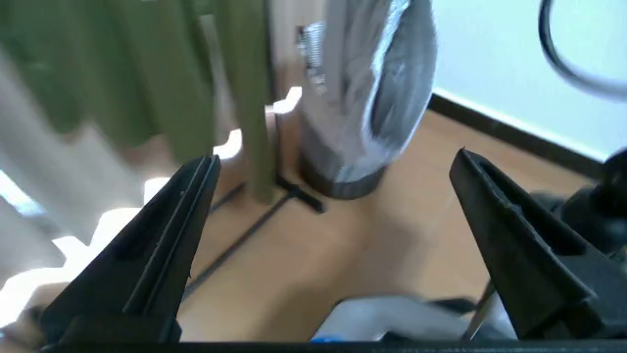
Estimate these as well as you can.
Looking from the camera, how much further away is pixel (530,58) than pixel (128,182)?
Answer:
0.182 m
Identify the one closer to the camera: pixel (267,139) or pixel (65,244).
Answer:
pixel (267,139)
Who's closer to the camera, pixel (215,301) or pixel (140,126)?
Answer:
pixel (140,126)
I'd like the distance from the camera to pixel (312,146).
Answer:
0.901 m
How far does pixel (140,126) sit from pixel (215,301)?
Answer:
0.503 m
